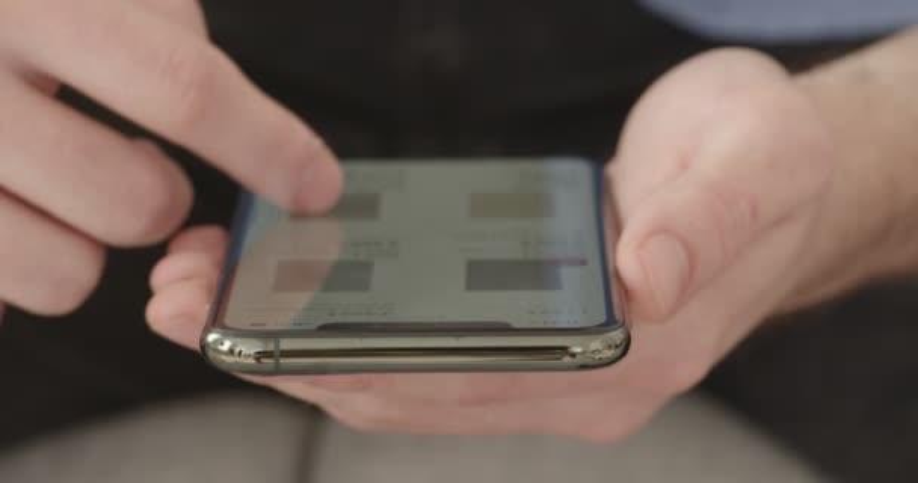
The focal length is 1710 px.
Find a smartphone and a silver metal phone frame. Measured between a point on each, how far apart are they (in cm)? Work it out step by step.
Smartphone: at (428, 273), depth: about 31.5 cm
Silver metal phone frame: at (428, 343), depth: about 28.9 cm
Gap in the image plane: about 1.1 cm
Depth gap = 31.5 - 28.9 = 2.6 cm
Total distance = sqrt(gap in the image plane^2 + depth gap^2) = sqrt(1.1^2 + 2.6^2) = 2.8 cm
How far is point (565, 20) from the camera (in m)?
0.39
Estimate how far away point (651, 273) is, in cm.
29.1
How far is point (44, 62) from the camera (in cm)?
30.0
